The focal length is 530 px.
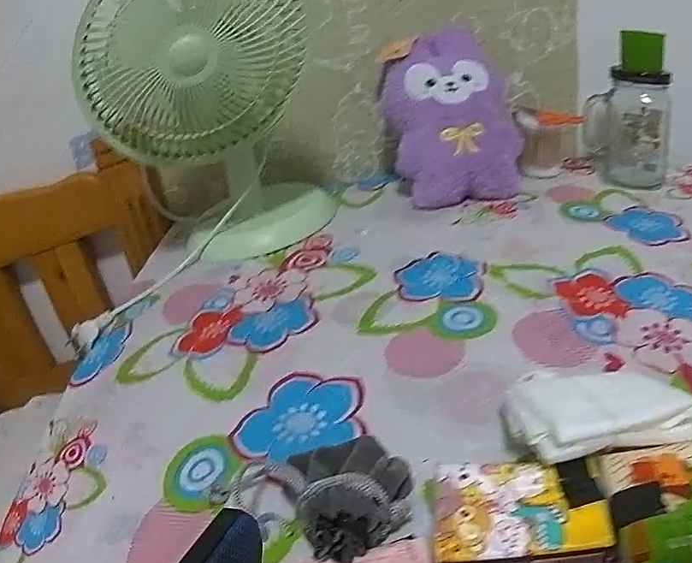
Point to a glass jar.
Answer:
(638, 126)

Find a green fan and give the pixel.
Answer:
(198, 74)

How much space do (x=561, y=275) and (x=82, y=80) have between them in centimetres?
44.9

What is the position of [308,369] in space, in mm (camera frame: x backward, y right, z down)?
(-349, -26, 57)

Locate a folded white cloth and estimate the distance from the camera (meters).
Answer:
[600,412], 0.207 meters

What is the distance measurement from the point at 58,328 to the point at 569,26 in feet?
2.80

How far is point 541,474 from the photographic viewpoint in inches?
8.13

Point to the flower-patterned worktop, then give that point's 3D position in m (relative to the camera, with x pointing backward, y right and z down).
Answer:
[386, 314], at (-0.389, 0.030, 0.024)

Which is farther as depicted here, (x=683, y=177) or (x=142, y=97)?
(x=683, y=177)

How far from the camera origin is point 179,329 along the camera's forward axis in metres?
0.43

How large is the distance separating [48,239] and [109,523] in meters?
0.54

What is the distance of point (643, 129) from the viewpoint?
1.641 ft

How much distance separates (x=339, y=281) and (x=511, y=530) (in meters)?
0.29

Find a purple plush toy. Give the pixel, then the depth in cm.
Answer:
(454,117), 52.9 cm

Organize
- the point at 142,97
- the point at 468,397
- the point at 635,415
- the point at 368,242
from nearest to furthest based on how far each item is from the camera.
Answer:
the point at 635,415, the point at 468,397, the point at 142,97, the point at 368,242

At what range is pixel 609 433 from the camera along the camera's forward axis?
199 mm

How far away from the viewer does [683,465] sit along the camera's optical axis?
18.7 centimetres

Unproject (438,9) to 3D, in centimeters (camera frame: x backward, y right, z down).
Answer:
(-58.4, 9.3, -33.8)

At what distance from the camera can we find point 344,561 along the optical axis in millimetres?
202

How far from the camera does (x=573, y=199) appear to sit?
0.52 metres

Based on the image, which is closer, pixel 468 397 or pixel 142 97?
pixel 468 397

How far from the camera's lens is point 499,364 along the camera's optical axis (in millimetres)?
314
